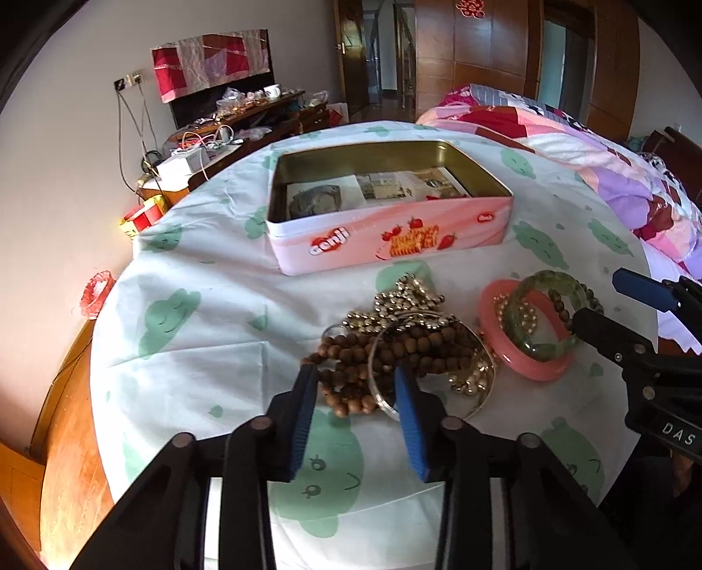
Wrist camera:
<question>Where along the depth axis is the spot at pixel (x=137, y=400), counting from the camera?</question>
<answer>Its depth is about 12.4 cm.</answer>
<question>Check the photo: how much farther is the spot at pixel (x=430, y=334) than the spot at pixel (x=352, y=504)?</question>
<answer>Something like 4.5 cm.</answer>
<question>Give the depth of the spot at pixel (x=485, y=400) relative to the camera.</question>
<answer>12.0 cm from the camera.</answer>
